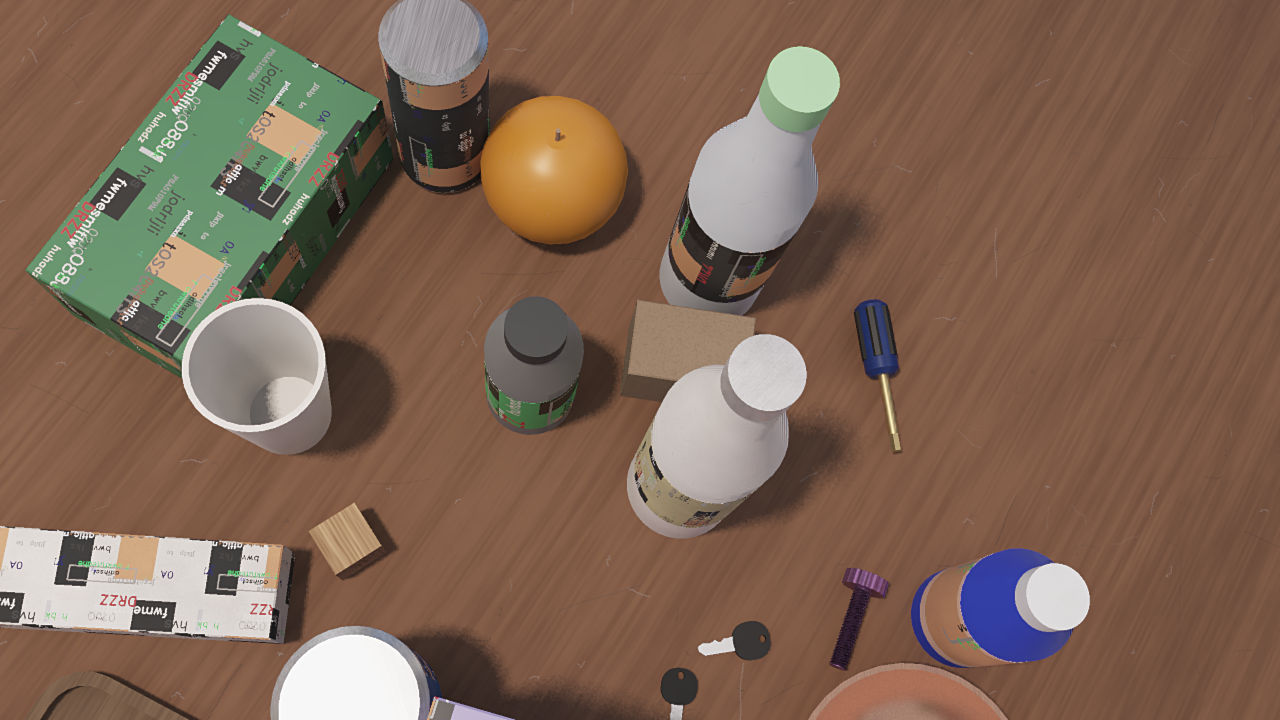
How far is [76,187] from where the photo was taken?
682mm

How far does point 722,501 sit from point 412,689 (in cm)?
15.9

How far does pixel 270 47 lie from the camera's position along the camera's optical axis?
2.102 ft

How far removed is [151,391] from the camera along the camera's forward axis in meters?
0.654

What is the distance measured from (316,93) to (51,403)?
0.220 m

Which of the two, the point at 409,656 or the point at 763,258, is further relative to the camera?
the point at 763,258

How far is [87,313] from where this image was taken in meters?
0.617

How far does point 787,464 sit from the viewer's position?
2.238ft

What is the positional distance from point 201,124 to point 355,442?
18.5 centimetres

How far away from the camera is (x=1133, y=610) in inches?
26.79

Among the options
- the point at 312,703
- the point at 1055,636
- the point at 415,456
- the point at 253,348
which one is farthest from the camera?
the point at 415,456

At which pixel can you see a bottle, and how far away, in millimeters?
(716, 438), 500 millimeters

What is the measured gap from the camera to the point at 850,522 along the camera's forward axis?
0.677 m

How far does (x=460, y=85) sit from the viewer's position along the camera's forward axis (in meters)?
0.589

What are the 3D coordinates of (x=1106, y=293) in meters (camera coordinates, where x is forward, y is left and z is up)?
(0.735, -0.285, 0.041)

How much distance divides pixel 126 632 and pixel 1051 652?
0.451m

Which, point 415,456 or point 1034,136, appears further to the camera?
point 1034,136

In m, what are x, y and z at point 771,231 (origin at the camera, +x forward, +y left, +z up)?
(0.569, -0.062, 0.061)
